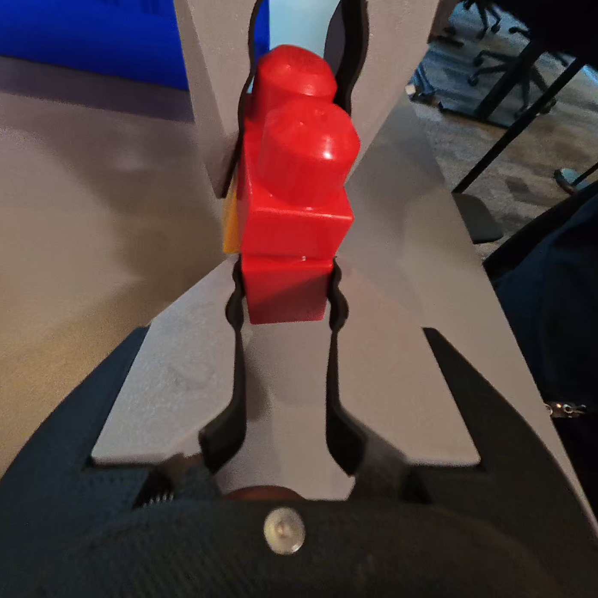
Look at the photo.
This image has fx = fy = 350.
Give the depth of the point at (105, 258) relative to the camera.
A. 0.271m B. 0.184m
B.
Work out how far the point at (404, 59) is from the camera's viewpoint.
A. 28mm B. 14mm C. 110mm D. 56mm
C.
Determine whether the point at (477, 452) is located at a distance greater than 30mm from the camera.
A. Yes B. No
A.
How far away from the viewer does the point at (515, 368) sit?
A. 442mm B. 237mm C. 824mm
B.
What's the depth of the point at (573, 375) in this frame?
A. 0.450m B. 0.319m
B.
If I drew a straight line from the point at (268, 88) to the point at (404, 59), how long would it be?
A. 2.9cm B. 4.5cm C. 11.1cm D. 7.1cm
B.
